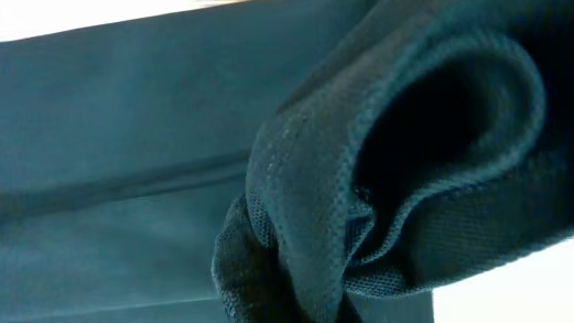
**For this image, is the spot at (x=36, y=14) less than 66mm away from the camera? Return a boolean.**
False

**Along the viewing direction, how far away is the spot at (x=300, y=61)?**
140mm.

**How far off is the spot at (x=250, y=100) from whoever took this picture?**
150mm.

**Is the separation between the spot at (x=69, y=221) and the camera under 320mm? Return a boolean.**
True

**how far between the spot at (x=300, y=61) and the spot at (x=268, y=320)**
100mm.

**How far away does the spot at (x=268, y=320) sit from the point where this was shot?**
69mm.

